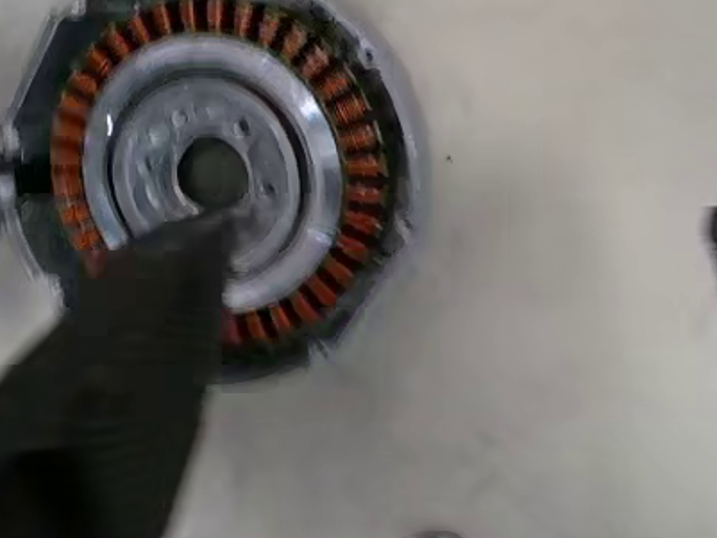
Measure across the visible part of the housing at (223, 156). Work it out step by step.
Actual size: about 9.3 cm
Opposite edges: (38, 46), (398, 261)
Size in pixels = sqrt((398 - 38)^2 + (261 - 46)^2) = 419 px
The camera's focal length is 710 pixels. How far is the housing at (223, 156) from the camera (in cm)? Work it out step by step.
Distance = focal length * actual size / size in pixels = 710 * 9.3 / 419 = 15.8 cm
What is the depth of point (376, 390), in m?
0.17
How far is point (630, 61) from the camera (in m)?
0.15
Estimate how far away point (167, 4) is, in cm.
15.0
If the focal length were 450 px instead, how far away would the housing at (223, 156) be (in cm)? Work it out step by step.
Distance = focal length * actual size / size in pixels = 450 * 9.3 / 419 = 10.0 cm
